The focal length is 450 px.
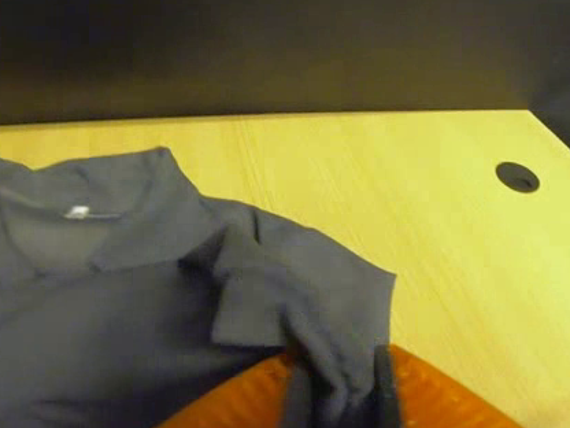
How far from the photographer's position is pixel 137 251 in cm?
30.4

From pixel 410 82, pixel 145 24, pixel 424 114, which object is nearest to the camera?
pixel 145 24

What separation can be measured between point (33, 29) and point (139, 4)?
0.086 metres

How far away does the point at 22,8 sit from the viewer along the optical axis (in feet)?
0.777

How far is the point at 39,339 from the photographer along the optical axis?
0.698 ft

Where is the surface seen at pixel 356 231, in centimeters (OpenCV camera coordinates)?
(5.5, 1.6, 33.5)

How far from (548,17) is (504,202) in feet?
0.691

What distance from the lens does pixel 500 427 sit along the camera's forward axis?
0.083m

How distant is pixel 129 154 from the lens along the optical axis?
35.8cm

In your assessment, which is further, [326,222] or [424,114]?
[424,114]

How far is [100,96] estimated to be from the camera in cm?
34.4

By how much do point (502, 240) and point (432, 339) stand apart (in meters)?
0.128

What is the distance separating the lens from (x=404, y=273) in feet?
1.008

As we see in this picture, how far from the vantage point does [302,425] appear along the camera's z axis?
0.096 m

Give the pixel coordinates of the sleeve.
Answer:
[299, 310]

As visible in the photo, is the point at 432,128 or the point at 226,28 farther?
the point at 432,128

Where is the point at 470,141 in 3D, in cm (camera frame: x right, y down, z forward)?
(20.0, -8.6, 43.7)

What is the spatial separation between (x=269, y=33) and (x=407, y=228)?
206 mm
